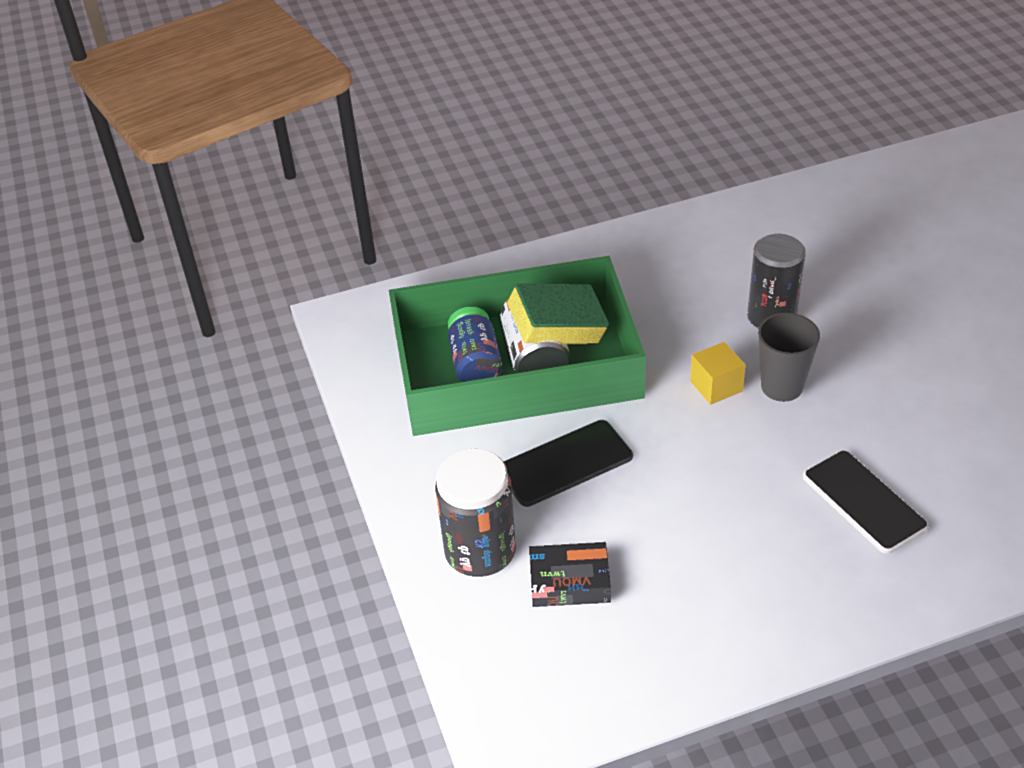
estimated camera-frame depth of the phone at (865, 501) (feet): 5
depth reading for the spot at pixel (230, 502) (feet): 8
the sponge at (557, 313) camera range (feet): 5
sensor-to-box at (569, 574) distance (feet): 5
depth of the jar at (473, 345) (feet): 6
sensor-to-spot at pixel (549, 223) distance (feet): 10
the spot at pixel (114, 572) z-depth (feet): 8
